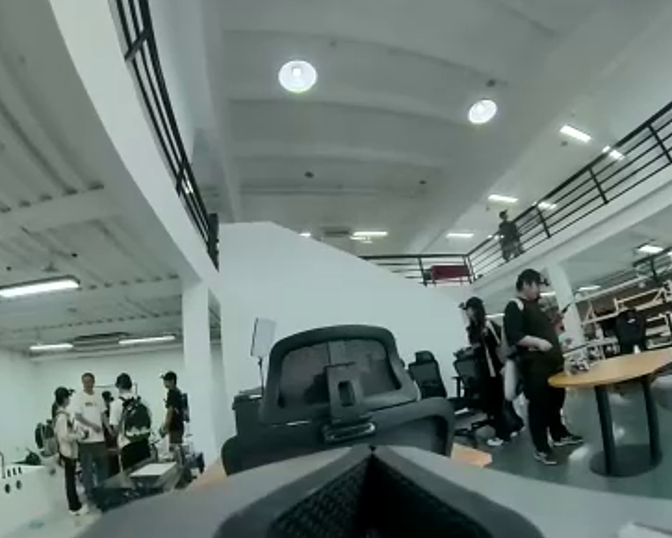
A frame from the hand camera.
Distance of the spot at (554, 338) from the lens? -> Approximately 1.80 m.
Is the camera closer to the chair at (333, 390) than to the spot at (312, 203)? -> yes
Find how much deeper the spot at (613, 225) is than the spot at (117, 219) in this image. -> The spot at (613, 225) sits 0.98 m further back.
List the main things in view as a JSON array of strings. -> ["office chairs", "people", "round-topped table", "ceiling lights", "black railings", "white walls", "backpacks"]
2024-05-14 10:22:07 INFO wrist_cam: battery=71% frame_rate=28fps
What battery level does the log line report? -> The log line reports a battery level of 71%.
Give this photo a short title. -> People in a bright two-level workspace
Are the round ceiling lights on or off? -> The round ceiling lights are on.
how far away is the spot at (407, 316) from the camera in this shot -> It's roughly 4.06 m from the lens.
